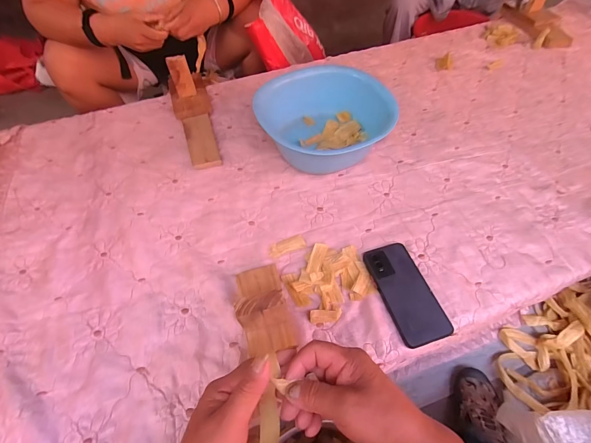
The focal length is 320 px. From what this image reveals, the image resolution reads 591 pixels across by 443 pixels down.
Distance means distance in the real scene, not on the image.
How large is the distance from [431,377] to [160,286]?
26.17 inches

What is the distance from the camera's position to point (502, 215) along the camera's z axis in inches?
23.45

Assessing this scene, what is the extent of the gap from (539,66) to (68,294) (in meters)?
1.221

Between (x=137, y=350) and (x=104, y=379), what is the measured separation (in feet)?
0.175

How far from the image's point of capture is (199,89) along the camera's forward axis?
0.782 metres

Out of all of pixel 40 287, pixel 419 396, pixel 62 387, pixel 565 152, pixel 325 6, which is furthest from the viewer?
pixel 325 6

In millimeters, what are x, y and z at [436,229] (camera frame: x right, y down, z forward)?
(260, 16, 582)

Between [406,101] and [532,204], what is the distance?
0.371m

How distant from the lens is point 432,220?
23.32 inches

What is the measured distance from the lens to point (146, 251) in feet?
1.845

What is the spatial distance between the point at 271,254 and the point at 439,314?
0.930ft

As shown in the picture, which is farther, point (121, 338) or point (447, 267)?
point (447, 267)

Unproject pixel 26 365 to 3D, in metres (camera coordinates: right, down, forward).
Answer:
(-0.392, 0.211, 0.461)

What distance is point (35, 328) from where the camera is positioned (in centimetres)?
49.3

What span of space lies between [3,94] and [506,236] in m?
1.974

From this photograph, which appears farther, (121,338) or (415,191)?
(415,191)

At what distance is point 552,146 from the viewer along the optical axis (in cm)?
69.3

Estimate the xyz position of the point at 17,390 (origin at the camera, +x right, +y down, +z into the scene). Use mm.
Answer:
(-388, 236, 441)

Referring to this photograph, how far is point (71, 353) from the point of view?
47.0 cm

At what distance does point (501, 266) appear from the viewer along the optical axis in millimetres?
534

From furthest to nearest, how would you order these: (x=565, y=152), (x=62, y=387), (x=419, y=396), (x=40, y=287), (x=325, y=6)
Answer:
1. (x=325, y=6)
2. (x=419, y=396)
3. (x=565, y=152)
4. (x=40, y=287)
5. (x=62, y=387)

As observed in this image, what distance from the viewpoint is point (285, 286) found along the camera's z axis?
20.42 inches

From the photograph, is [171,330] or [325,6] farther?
[325,6]
